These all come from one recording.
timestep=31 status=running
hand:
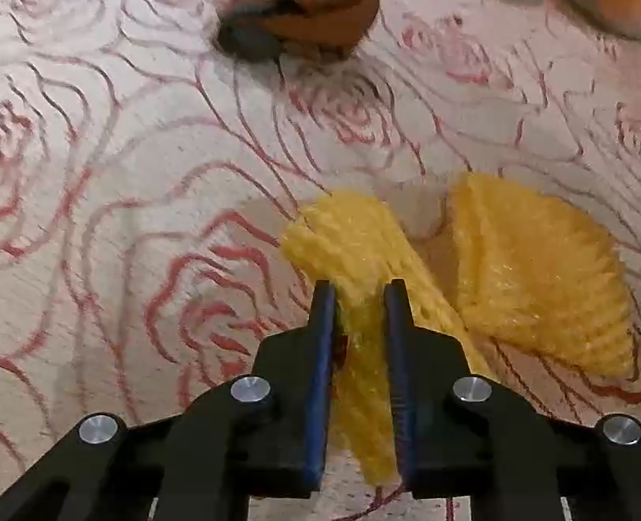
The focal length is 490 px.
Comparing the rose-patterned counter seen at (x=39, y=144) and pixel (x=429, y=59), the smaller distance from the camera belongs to the rose-patterned counter seen at (x=39, y=144).
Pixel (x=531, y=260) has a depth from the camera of 147 mm.
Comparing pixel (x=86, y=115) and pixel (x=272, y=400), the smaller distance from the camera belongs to pixel (x=272, y=400).
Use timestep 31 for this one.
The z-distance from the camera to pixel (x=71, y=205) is 165 mm.
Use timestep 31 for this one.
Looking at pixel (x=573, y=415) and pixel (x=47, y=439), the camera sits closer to pixel (x=47, y=439).
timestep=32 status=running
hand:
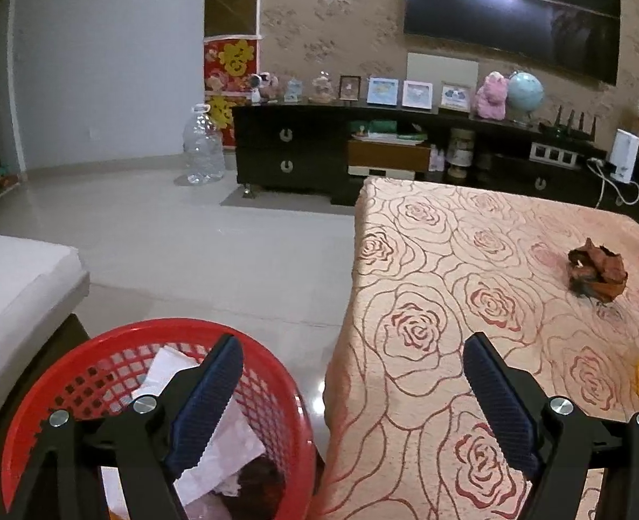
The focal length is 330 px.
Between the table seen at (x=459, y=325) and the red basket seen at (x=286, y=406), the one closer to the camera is the red basket.
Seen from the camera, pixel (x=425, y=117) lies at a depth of 1203 mm.
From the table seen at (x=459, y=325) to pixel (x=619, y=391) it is 189 mm.
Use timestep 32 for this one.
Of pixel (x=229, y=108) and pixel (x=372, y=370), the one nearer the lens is pixel (x=372, y=370).
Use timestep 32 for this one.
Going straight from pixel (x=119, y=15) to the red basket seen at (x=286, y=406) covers 2518 mm.
